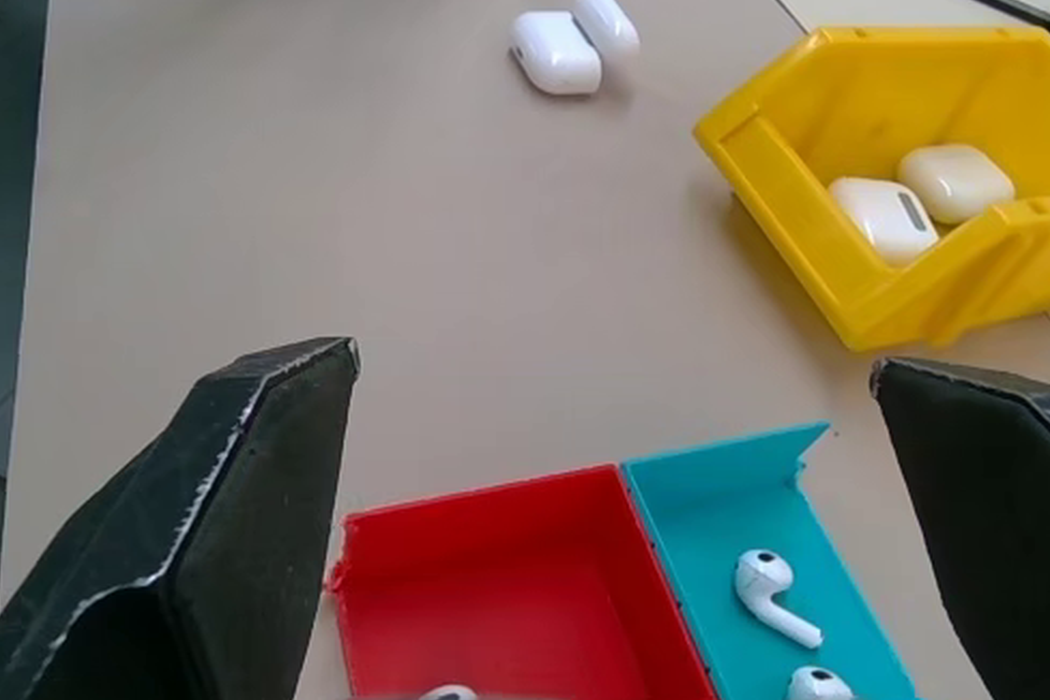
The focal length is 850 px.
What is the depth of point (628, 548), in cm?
22.1
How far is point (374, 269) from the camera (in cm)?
29.8
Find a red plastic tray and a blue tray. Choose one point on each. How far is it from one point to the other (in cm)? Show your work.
Red plastic tray: pixel (525, 589), depth: about 22.8 cm
Blue tray: pixel (722, 501), depth: about 26.3 cm
Offset across the image: about 6.2 cm
Depth offset = 26.3 - 22.8 = 3.5 cm
Total distance = sqrt(offset across the image^2 + depth offset^2) = sqrt(6.2^2 + 3.5^2) = 7.1 cm
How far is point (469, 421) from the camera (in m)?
0.264
